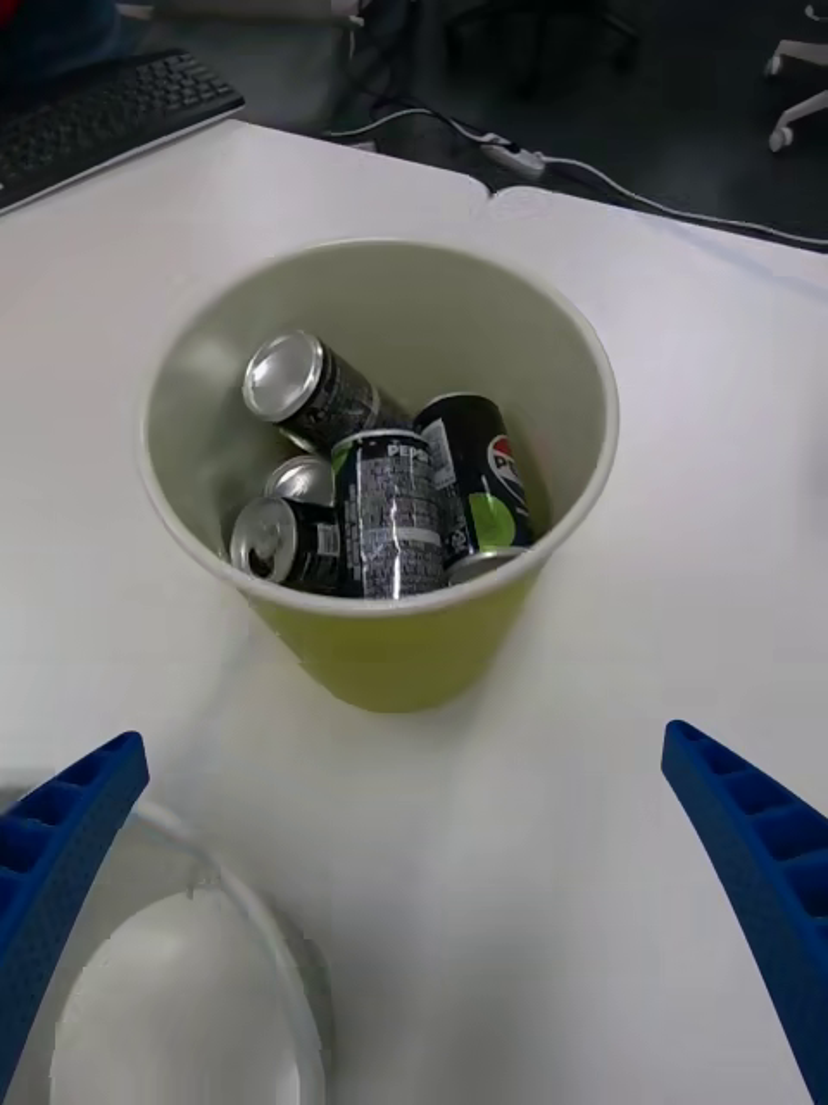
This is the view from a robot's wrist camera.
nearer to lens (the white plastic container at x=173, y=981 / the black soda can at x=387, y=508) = the black soda can
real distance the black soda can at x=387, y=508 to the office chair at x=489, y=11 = 295.7 cm
